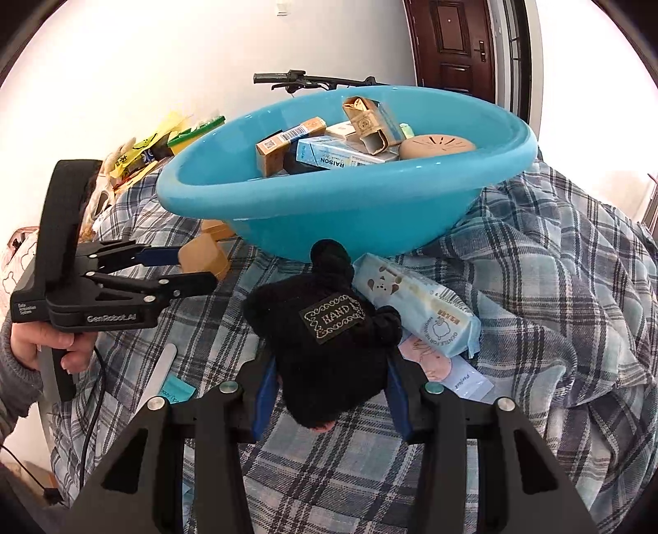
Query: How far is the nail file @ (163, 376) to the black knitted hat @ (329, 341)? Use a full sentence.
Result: The distance from the nail file @ (163, 376) to the black knitted hat @ (329, 341) is 15.0 centimeters.
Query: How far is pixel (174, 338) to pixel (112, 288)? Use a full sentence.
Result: The distance from pixel (174, 338) to pixel (112, 288) is 7.0 centimeters.
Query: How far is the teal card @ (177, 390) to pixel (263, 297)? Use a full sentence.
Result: The distance from the teal card @ (177, 390) to pixel (263, 297) is 11.2 centimeters.
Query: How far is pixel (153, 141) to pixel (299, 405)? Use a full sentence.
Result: The distance from pixel (153, 141) to pixel (299, 405) is 72.0 centimeters.
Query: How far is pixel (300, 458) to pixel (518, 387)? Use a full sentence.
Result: The distance from pixel (300, 458) to pixel (518, 387) is 12.2 centimeters.
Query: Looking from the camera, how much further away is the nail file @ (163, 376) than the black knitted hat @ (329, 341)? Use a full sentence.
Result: The range offset of the nail file @ (163, 376) beyond the black knitted hat @ (329, 341) is 6.1 centimeters.
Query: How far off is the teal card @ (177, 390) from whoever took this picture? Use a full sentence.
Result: Looking through the camera, the teal card @ (177, 390) is about 14.2 centimeters away.
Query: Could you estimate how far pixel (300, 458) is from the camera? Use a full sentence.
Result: The range from the camera to pixel (300, 458) is 10.9 centimeters.
